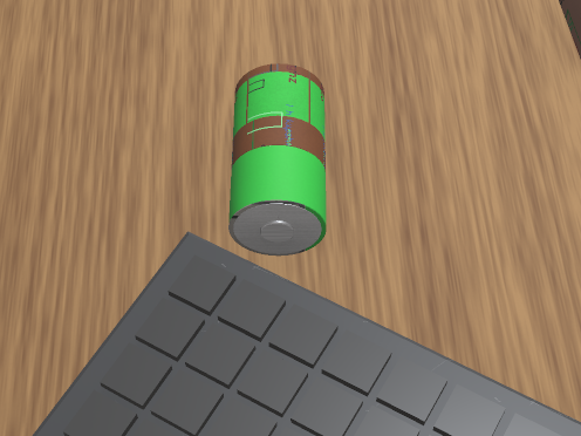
Please identify which of pixel (470, 50) and the battery at (278, 161) is nearest the camera. The closer one is the battery at (278, 161).
Find the depth of pixel (327, 72). Maybe 17.2 inches.
camera to pixel (378, 396) longer than camera to pixel (552, 127)? Reply YES or NO. NO
